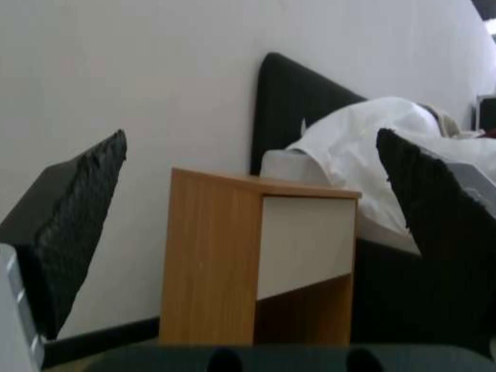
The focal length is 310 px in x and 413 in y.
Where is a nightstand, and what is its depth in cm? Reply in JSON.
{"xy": [259, 258], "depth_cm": 54.5}
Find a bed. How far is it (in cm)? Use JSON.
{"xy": [439, 144], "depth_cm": 76.6}
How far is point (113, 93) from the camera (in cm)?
85.5
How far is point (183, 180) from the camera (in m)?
0.71
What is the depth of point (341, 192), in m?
0.70
